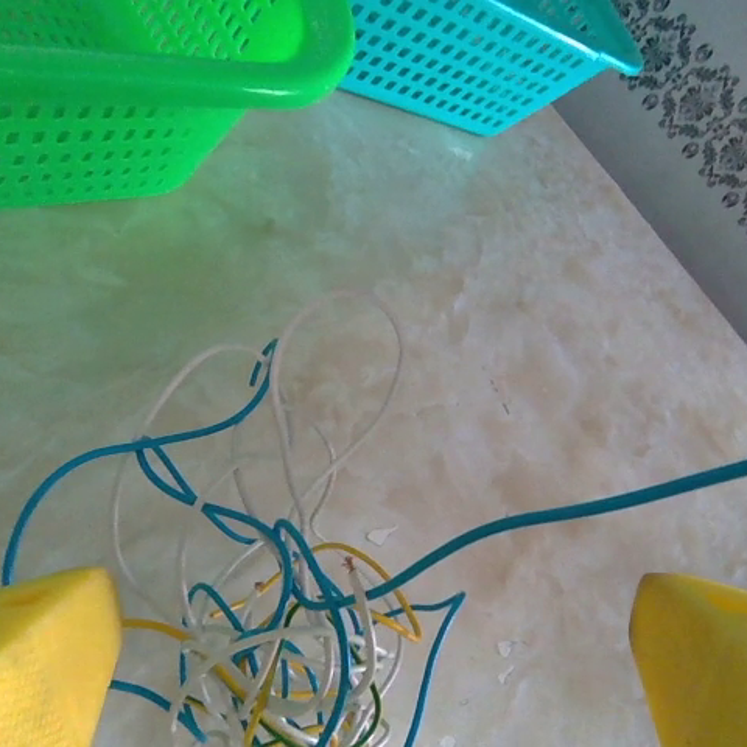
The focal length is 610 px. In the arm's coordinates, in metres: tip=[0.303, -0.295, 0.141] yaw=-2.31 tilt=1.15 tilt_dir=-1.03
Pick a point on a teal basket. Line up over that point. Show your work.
Teal basket: at (472, 66)
Where the gripper would land: (152, 695)
Offset right in the image ≈ 0.099 m
Offset up in the image ≈ 0.335 m
Image right, in the arm's axes = (cos(yaw), sin(yaw)) = (cos(-2.31), sin(-2.31)) = (-0.674, -0.739)
Image up, in the arm's axes = (-sin(yaw), cos(yaw)) = (0.739, -0.674)
Move = offset right × image right + offset up × image up = 0.099 × (-0.674, -0.739) + 0.335 × (0.739, -0.674) = (0.181, -0.299) m
Target = tip + move = (0.303, -0.295) + (0.181, -0.299) = (0.484, -0.594) m
Distance to move = √(0.181² + (-0.299)²) = 0.350 m
Lined up before the move (within 0.02 m)? 0.350 ≥ 0.02, so no
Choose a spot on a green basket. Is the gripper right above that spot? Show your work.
Green basket: at (123, 131)
Where the gripper would land: (152, 695)
Offset right in the image ≈ -0.059 m
Offset up in the image ≈ 0.154 m
Image right, in the arm's axes = (cos(yaw), sin(yaw)) = (cos(-2.31), sin(-2.31)) = (-0.674, -0.739)
Image up, in the arm's axes = (-sin(yaw), cos(yaw)) = (0.739, -0.674)
Move = offset right × image right + offset up × image up = -0.059 × (-0.674, -0.739) + 0.154 × (0.739, -0.674) = (0.154, -0.060) m
Target = tip + move = (0.303, -0.295) + (0.154, -0.060) = (0.457, -0.355) m
Distance to move = √(0.154² + (-0.060)²) = 0.165 m
Lined up (within 0.02 m)? 0.165 ≥ 0.02, so no
